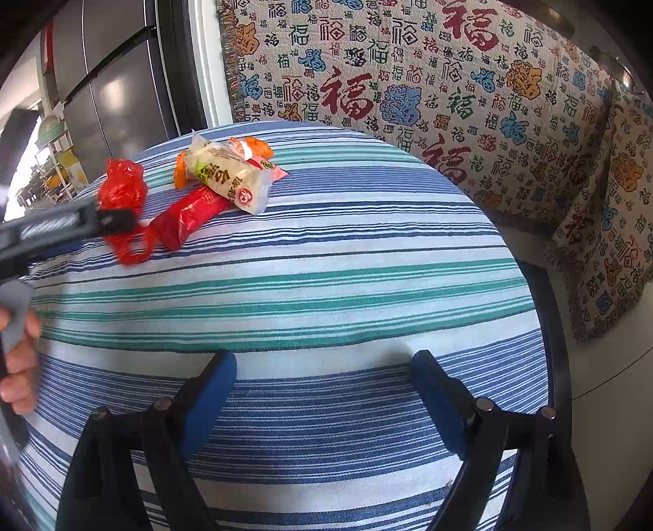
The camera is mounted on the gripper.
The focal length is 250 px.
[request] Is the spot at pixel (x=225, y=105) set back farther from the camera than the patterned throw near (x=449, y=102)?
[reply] yes
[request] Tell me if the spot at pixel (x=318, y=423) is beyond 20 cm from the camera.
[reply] no
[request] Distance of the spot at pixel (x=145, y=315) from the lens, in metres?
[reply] Depth: 0.134 m.
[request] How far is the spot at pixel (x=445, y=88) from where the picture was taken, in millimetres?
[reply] Depth: 358 mm.
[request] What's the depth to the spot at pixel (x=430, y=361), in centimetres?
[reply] Looks like 9.8 cm.
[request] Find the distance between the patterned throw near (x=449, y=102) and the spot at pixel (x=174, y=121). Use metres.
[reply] That's roughly 0.711 m.
